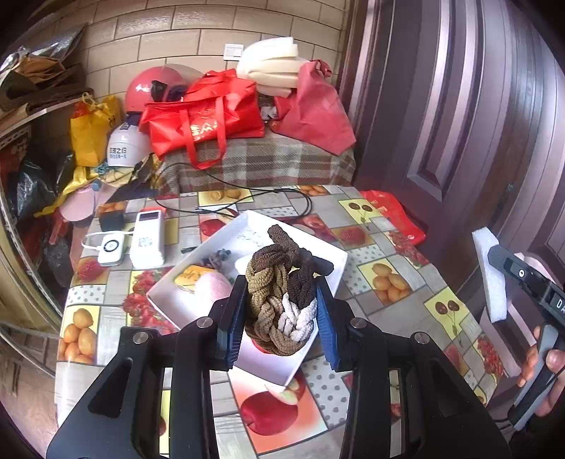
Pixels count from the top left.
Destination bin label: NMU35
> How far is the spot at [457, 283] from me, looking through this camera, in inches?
The spot at [457, 283] sits about 20.0 inches away.
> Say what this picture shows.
A gripper holds a knotted rope bundle over a white tray on a table with a fruit-patterned cover, in a cluttered room.
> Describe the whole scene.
A black two-jaw gripper holds a knotted brown, black and white rope bundle above a white tray on a table with a fruit-patterned cover. Small white electronic devices and black cables lie on the table, with red bags and helmets behind it. At the right edge, a hand holds another black gripper gripping a white object.
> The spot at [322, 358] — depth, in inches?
Close to 11.4 inches.
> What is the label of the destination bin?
NMU35
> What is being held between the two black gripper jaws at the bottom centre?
A bundle of knotted rope
